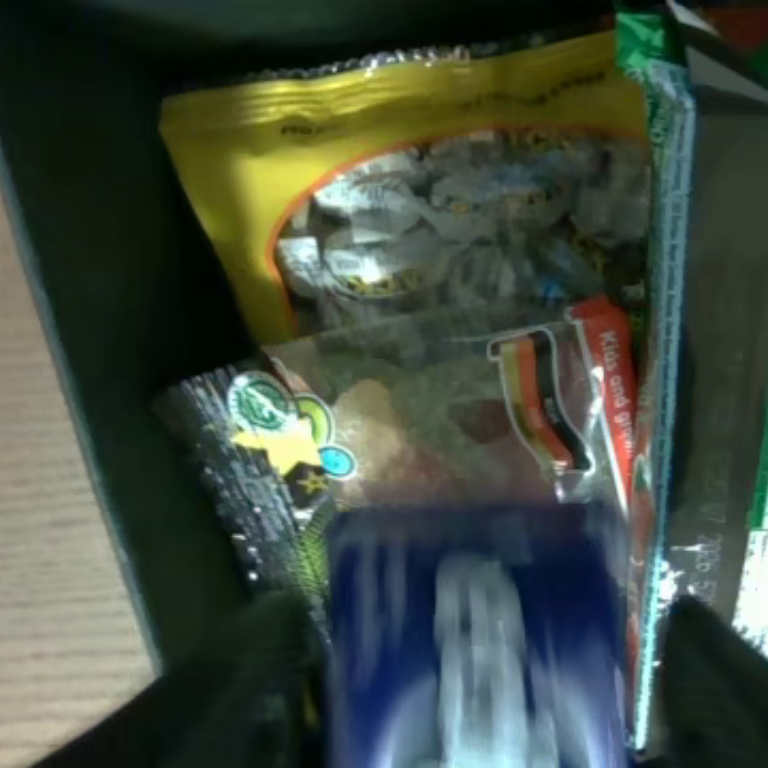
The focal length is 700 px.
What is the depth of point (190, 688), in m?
0.066
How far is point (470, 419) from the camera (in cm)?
11.3
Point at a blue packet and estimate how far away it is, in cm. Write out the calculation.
Position in the image: (476, 589)
Opposite edges: (333, 636), (621, 636)
Size in the image = 621 - 333 = 288 px
Actual size ~ 4.2 cm
Depth = focal length * actual size / size in the image = 700 * 4.2 / 288 = 10.2 cm
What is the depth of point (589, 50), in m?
0.133
